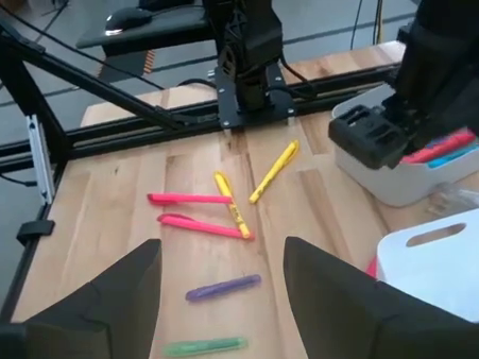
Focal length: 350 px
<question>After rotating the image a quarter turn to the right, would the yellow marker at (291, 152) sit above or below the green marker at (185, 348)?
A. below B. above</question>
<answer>A.</answer>
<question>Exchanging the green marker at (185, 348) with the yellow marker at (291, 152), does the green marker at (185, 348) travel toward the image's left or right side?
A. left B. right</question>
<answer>B.</answer>
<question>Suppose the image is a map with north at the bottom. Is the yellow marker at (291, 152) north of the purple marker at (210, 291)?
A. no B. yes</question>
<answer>A.</answer>
